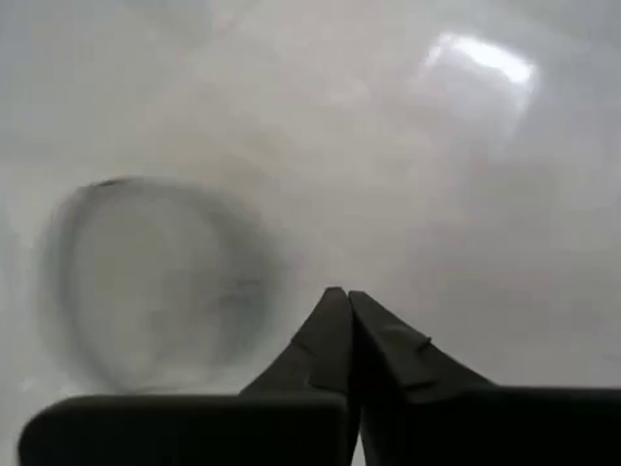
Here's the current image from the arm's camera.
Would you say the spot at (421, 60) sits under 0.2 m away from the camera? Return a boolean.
true
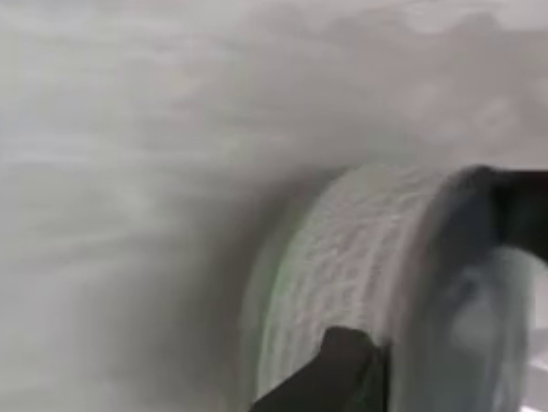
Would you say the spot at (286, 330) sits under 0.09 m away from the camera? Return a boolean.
false
